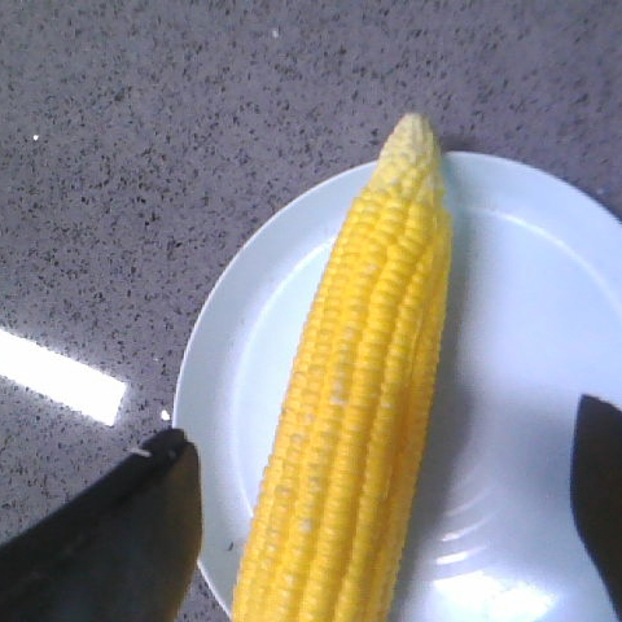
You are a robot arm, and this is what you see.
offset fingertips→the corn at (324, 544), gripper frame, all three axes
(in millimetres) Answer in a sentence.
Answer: I'd say 18 millimetres left, 58 millimetres down and 47 millimetres forward.
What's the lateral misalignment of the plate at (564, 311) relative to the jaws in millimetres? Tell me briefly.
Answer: Around 59 millimetres right.
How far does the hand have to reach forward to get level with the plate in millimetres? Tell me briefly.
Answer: 102 millimetres forward.
